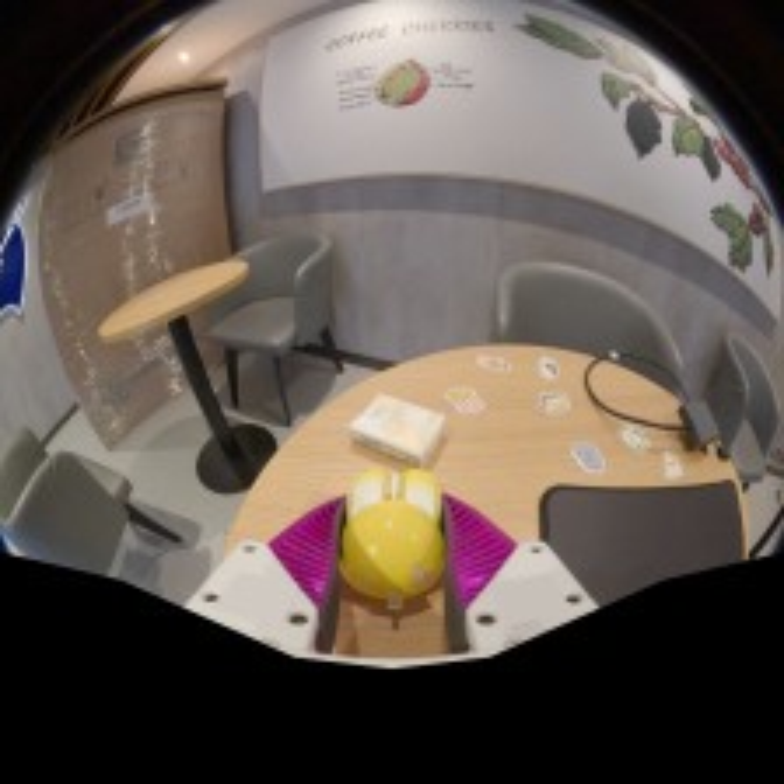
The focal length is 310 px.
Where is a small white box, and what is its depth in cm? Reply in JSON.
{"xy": [397, 425], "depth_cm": 24.1}
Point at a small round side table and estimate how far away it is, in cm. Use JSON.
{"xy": [176, 295], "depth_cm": 64.7}
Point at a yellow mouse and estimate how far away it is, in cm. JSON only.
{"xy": [390, 547], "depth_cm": 11.6}
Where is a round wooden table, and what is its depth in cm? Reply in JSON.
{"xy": [526, 439], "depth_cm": 24.9}
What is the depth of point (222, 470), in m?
1.128
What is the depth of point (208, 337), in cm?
124.7
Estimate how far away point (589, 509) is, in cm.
18.3
